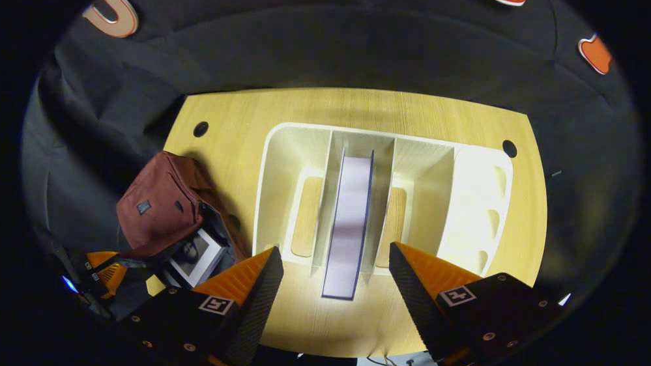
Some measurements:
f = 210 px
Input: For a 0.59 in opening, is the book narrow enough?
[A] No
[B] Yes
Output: [A] No
